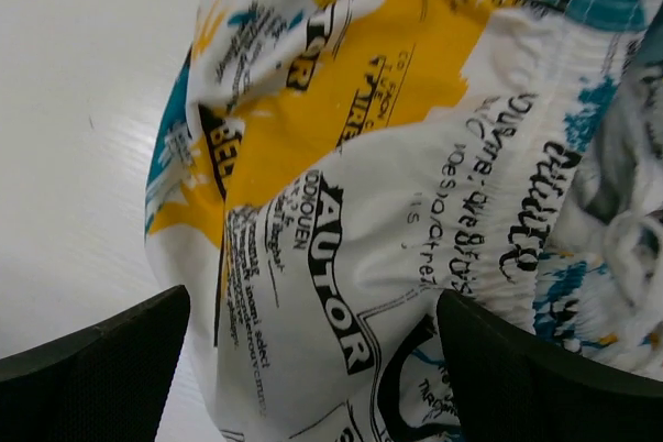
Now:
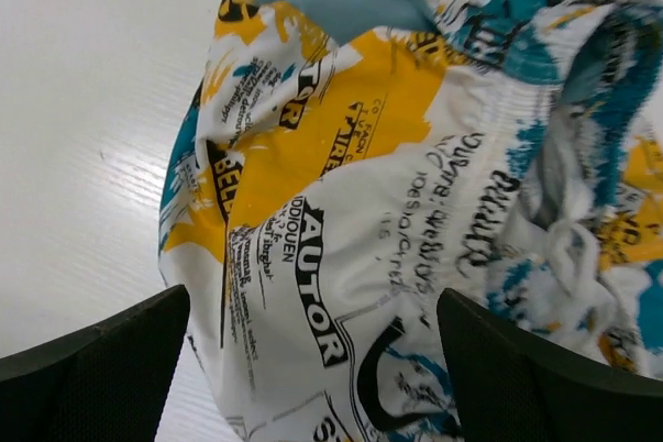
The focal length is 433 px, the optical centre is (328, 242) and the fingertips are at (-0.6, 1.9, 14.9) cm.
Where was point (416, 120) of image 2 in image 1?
[450, 78]
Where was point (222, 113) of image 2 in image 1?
[216, 72]
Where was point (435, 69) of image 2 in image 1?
[477, 14]
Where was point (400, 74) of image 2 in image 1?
[432, 20]
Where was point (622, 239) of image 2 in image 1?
out of view
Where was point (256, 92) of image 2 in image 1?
[257, 46]
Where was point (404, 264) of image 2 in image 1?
[436, 258]
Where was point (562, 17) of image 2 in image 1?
out of view
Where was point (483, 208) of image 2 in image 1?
[533, 191]
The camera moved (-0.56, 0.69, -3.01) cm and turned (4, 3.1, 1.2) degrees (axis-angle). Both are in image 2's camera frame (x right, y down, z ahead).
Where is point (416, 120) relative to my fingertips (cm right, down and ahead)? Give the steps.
In image 1: (450, 78)
Lens distortion: small
Corrected for the turn = (450, 78) rotated by (-4, -3.1, -1.2) degrees = (420, 111)
Shift in y = 111 - 120 = -9 px, too small to triangulate
Estimated depth ≈ 19.7 cm
Right of the camera = (x - centre x) * depth / focal length = (416 - 328) * 19.7 / 433 = 4.0 cm
Down from the camera = (y - centre y) * depth / focal length = (120 - 242) * 19.7 / 433 = -5.6 cm
Offset = (right, down, depth) - fingertips = (4.0, -5.6, 19.7) - (-0.6, 1.9, 14.9) = (4.6, -7.5, 4.8) cm
Between the fingers? no
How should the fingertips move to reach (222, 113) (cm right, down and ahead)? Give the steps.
In image 1: (216, 72)
Lens distortion: small
Corrected for the turn = (216, 72) rotated by (-4, -3.1, -1.2) degrees = (190, 106)
Shift in x = 190 - 222 = -32 px
Pixels from centre = 190 - 328 = -138 px
Depth = (focal length * move right - pixels from centre * move ahead) / shift = (433 * (-0.56) - (-138) * (-3.01)) / (-32) = (-242.48 - 415.38) / (-32) = -657.86 / (-32) = 20.6 cm
Right of the camera = (x - centre x) * depth / focal length = (222 - 328) * 20.6 / 433 = -5.0 cm
Down from the camera = (y - centre y) * depth / focal length = (113 - 242) * 20.6 / 433 = -6.1 cm
Offset = (right, down, depth) - fingertips = (-5.0, -6.1, 20.6) - (-0.6, 1.9, 14.9) = (-4.4, -8.0, 5.7) cm
Between the fingers? no
